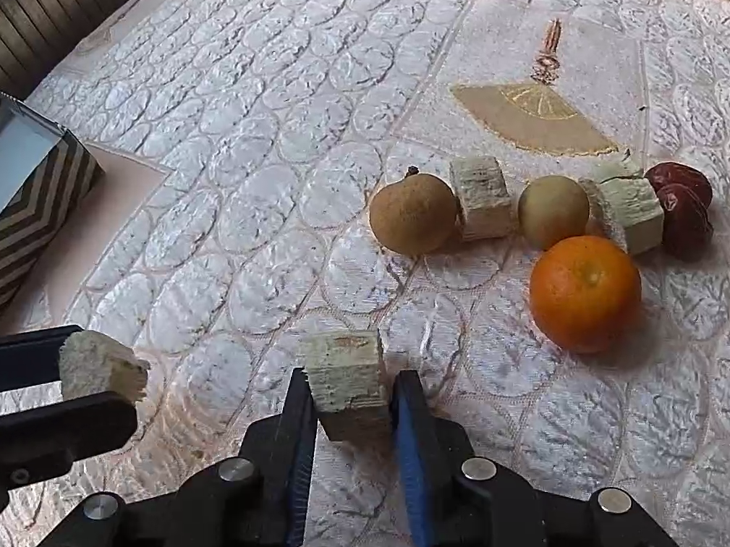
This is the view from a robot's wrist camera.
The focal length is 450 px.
Listing them left to right as the camera sees them, which should I name first, the brown fruit at [412, 213] or the smaller tan fruit at [553, 203]?
=> the brown fruit
In the camera image, is it false that the smaller tan fruit at [553, 203] isn't on the brown fruit at [412, 213]'s right?
=> yes
